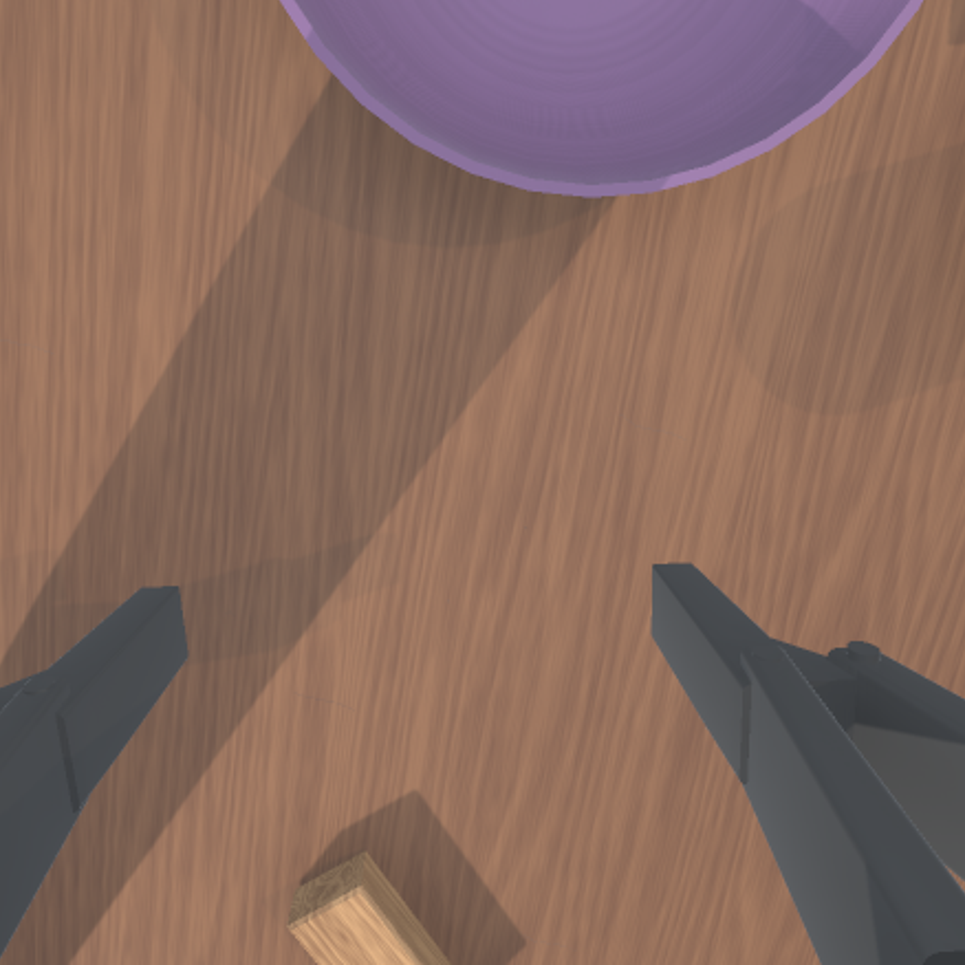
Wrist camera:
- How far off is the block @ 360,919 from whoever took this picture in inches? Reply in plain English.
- Depth: 10.0 in.
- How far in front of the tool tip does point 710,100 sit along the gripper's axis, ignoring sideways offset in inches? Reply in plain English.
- 2.7 in or so.
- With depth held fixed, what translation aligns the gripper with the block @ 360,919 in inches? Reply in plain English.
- 1.0 in left and 6.1 in down, roughly.
